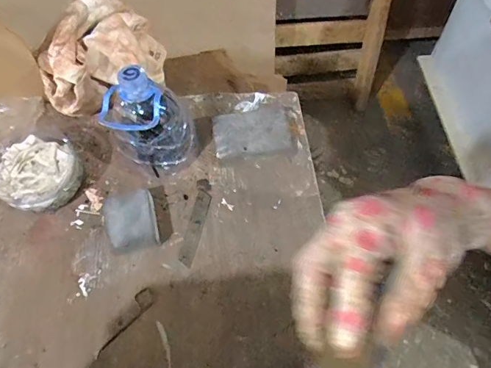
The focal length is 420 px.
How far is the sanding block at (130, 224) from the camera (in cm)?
49.9
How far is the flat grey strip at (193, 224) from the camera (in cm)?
50.8
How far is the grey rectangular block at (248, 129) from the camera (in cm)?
55.8
